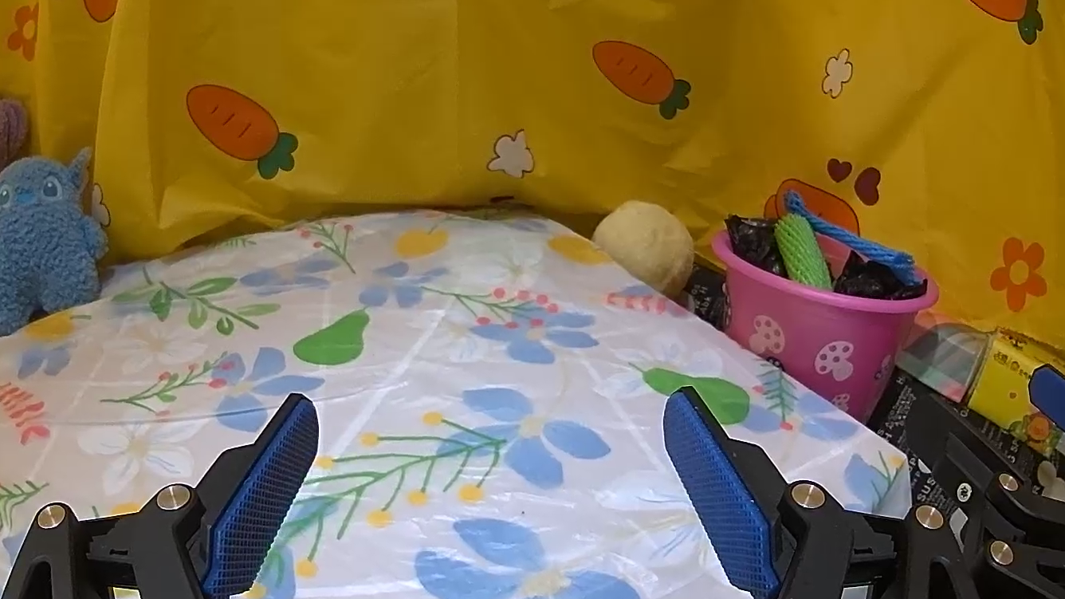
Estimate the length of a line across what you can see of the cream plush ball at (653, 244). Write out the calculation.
Real size ≈ 13.4 cm
Edge pixels: (609, 214), (692, 271)
Size in pixels = √((692 − 609)² + (271 − 214)²) = 101 px
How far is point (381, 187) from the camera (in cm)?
59.2
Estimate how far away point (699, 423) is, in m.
0.094
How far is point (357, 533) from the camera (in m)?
0.213
